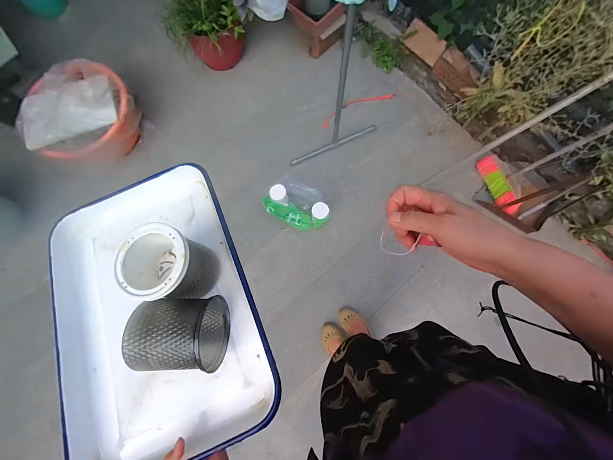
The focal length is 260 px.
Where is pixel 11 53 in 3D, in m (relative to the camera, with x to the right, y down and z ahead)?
(-1.517, -0.906, 1.354)

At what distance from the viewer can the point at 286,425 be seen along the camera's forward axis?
122.6 cm

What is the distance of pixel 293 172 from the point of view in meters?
1.439

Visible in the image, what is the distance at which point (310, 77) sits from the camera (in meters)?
1.586

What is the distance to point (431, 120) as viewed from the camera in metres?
1.497

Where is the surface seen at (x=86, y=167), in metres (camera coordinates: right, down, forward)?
(-1.068, -0.301, 1.278)

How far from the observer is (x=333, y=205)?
1.407m

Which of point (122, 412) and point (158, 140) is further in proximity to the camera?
point (158, 140)

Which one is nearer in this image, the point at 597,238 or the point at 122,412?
the point at 122,412

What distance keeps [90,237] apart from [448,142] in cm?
163.2

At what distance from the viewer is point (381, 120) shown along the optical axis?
152.0 centimetres

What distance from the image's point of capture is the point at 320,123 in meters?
1.530

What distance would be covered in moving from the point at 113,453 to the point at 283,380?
3.251ft

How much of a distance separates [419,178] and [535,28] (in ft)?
2.462

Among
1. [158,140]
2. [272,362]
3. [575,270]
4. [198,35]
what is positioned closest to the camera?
[575,270]

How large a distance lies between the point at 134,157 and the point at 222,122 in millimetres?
513

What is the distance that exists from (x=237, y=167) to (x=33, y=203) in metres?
1.685

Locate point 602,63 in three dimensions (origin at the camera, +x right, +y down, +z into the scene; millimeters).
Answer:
(890, -501, 792)

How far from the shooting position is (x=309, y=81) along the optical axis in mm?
1595

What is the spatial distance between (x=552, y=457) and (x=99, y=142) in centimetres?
167.7

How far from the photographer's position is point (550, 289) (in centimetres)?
23.9

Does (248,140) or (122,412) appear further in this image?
(248,140)

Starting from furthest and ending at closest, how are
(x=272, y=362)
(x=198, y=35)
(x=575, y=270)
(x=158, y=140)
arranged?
(x=158, y=140) → (x=198, y=35) → (x=272, y=362) → (x=575, y=270)
